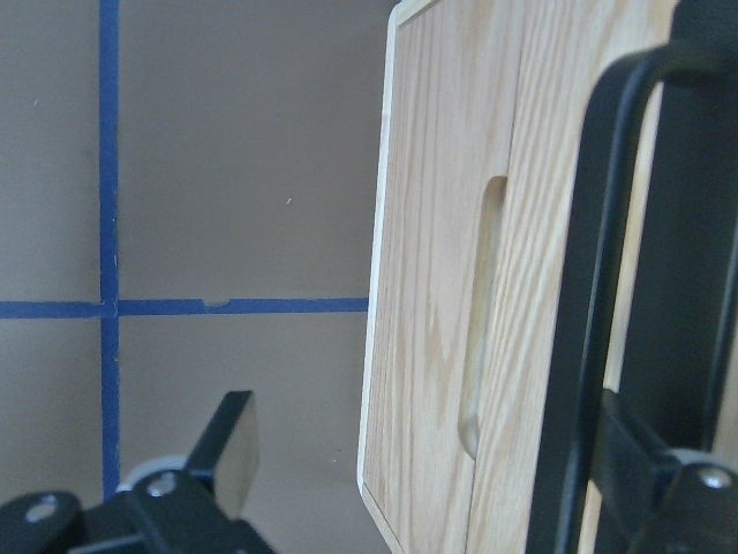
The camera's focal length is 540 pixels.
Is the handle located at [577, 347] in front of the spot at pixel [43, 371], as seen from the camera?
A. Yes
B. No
A
